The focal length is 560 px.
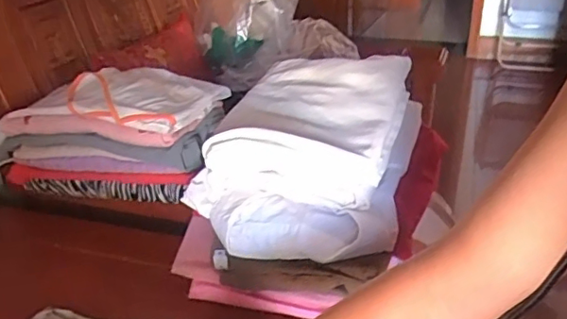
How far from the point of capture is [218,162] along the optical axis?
603mm

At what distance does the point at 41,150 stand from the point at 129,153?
0.139m

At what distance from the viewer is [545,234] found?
318mm

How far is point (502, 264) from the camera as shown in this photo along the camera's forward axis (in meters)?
0.346

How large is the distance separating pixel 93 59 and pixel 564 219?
0.860 m

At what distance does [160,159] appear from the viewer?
70.8cm

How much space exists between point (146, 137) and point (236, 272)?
20.8 cm

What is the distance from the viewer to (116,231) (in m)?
0.785

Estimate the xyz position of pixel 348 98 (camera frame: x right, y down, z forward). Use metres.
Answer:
(0.077, -0.072, 0.667)

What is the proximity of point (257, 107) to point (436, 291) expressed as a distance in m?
0.347

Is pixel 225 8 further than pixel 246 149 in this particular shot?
Yes

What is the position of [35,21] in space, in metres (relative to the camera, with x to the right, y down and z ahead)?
(-0.401, -0.224, 0.907)

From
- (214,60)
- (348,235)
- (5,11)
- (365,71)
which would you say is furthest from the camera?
(214,60)

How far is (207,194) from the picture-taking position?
2.062 feet

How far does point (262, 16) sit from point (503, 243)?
93.5cm

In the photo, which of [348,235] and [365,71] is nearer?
[348,235]

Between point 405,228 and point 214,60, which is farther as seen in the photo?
point 214,60

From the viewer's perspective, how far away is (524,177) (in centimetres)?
31.7

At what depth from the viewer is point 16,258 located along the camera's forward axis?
0.729 m

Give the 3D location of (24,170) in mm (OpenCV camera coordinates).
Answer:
(-362, 15, 784)

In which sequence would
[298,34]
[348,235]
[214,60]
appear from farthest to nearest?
[298,34]
[214,60]
[348,235]

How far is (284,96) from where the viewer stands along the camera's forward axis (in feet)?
2.267

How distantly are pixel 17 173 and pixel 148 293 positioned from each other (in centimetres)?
26.7
